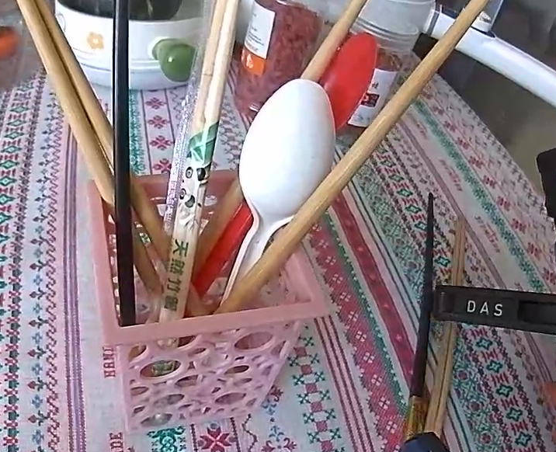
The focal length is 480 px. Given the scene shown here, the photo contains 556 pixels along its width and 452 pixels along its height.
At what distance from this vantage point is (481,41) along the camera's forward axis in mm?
453

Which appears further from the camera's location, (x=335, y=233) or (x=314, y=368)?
(x=335, y=233)

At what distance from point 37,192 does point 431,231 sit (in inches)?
11.51

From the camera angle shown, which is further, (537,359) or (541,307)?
(537,359)

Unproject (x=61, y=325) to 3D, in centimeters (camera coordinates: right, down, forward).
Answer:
(-11.7, 5.3, 23.6)

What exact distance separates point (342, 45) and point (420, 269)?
201 mm

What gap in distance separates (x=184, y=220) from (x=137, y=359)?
56 mm

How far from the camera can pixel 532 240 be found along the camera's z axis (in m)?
0.402

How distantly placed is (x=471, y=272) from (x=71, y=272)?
28.6cm

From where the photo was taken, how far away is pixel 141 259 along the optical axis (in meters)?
0.183

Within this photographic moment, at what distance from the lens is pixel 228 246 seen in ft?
0.657

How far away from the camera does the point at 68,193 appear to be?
300mm

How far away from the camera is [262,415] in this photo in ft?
0.756

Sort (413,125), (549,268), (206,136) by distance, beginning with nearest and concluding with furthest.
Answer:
(206,136) → (549,268) → (413,125)

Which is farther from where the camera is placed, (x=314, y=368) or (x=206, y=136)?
(x=314, y=368)

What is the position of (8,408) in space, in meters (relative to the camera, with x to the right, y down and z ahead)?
(-0.133, 0.088, 0.196)

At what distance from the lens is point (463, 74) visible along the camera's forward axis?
640mm

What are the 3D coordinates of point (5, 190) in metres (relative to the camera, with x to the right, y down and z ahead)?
(-0.185, -0.030, 0.289)

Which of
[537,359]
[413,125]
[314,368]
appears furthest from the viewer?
[413,125]

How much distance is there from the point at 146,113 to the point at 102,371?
0.233 m

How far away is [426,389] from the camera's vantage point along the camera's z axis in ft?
0.859

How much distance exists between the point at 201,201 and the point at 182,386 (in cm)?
7.5

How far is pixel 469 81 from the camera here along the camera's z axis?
2.149 ft
